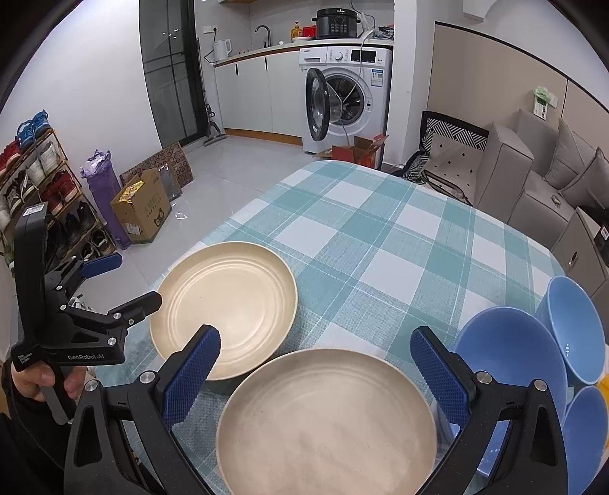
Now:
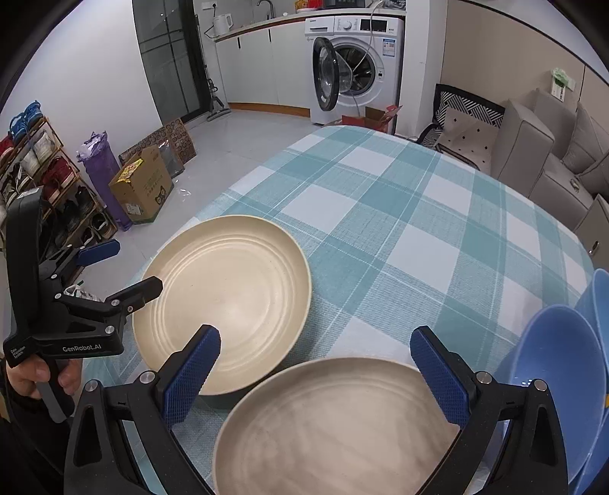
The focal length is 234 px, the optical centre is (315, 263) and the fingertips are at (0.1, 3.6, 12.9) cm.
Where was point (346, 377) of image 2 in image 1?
[325, 366]
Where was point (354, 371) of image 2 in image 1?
[330, 360]
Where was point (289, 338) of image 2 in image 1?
[279, 338]
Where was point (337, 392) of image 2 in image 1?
[321, 377]
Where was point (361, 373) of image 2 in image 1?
[336, 362]
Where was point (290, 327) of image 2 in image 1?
[280, 329]
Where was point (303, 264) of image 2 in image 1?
[292, 282]
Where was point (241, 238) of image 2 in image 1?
[241, 260]
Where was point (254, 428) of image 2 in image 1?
[251, 408]
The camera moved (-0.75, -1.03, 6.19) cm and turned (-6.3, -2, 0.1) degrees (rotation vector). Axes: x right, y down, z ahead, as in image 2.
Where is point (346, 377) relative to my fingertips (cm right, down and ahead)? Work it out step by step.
Same point in image 1: (325, 366)
Lens distortion: too large to triangulate
Depth ≈ 16.6 cm
Right of the camera ≈ 2.4 cm
Down from the camera ≈ 8.9 cm
Offset = (right, down, depth) - fingertips = (2.4, 8.9, 16.6) - (0.1, 3.6, 12.9) = (2.3, 5.3, 3.7) cm
If I closed now, would that point be between the fingertips? no
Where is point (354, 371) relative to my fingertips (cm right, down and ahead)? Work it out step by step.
Same point in image 1: (330, 360)
Lens distortion: small
Without the rotation = (330, 360) rotated by (6.3, 2, -0.1) degrees = (338, 331)
Parallax in y = 331 - 371 = -40 px
Pixels from centre = 331 - 263 = 68 px
Depth = (focal length × move down - pixels from centre × move ahead) / parallax = (234 × (-1.03) - 68 × 6.19) / (-40) = (-241.02 - 420.92) / (-40) = -661.94 / (-40) = 16.5 cm
Right of the camera ≈ 3.0 cm
Down from the camera ≈ 8.3 cm
Offset = (right, down, depth) - fingertips = (3.0, 8.3, 16.5) - (0.1, 3.6, 12.9) = (2.9, 4.7, 3.6) cm
If I closed now, would that point be between the fingertips? no
